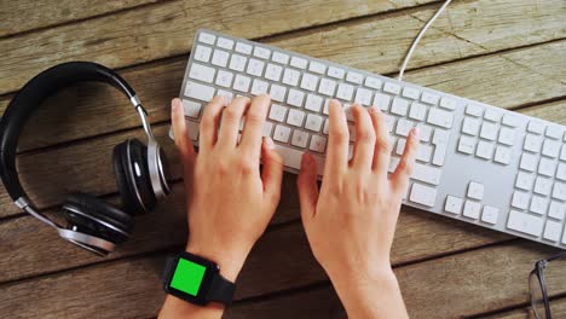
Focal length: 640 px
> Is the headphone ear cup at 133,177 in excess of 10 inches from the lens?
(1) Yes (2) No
1
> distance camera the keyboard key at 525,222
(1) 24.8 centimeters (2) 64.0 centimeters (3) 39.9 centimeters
2
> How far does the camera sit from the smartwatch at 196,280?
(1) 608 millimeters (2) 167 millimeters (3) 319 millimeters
1
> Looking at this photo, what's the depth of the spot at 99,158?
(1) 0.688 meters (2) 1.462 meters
1
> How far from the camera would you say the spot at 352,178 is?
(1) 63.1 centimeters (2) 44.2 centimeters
1
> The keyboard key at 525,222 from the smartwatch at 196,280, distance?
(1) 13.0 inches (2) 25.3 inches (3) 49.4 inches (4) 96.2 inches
1
